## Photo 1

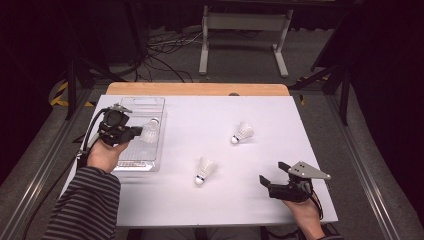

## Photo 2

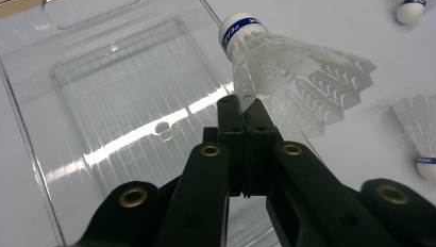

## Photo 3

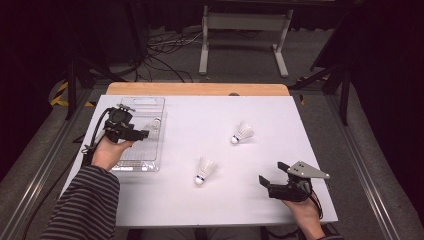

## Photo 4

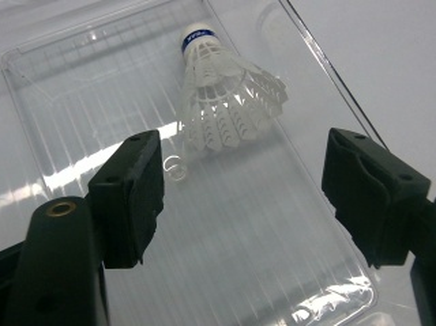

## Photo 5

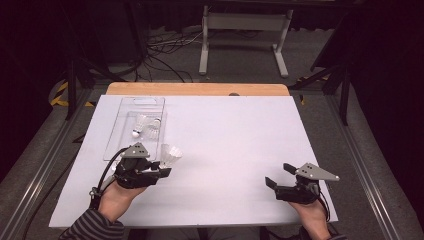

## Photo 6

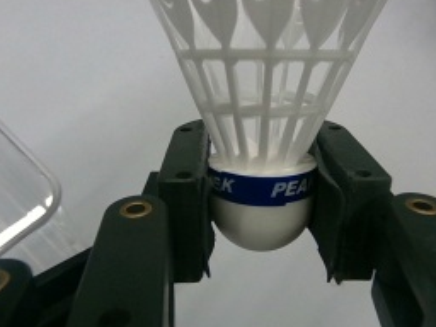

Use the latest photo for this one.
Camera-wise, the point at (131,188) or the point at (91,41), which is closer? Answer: That's the point at (131,188).
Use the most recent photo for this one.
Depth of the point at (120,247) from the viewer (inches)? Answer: Looks like 2.6 in.
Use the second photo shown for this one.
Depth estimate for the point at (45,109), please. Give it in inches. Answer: 9.1 in, roughly.
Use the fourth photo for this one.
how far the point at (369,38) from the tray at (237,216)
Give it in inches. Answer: I get 6.9 in.
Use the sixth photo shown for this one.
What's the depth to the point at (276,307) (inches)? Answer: That's 7.3 in.
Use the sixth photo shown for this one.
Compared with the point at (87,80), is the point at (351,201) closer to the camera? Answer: yes
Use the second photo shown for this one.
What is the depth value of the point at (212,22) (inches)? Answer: The camera is 10.9 in from the point at (212,22).
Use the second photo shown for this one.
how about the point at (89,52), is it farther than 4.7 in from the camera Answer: yes
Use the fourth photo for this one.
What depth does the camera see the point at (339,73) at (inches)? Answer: Approximately 8.6 in.
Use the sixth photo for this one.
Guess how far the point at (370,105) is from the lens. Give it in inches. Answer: Roughly 10.4 in.
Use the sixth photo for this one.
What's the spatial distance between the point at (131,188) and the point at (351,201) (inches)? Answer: It comes to 5.7 in.
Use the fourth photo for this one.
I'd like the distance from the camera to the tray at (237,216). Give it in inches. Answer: That's 7.2 in.
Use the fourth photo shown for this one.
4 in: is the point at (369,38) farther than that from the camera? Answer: yes
